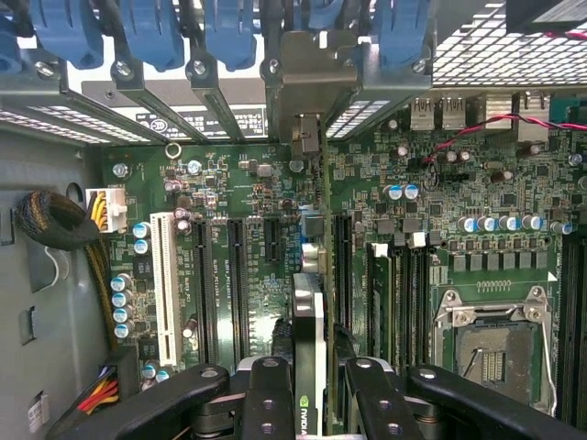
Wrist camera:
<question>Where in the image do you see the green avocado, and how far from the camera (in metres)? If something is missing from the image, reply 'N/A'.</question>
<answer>N/A</answer>
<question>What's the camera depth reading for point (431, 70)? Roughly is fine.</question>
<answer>0.10 metres</answer>
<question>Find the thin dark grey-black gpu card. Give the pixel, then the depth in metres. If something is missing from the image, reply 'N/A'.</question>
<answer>(306, 334), 0.13 metres</answer>
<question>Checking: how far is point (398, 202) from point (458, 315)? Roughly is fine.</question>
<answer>0.08 metres</answer>
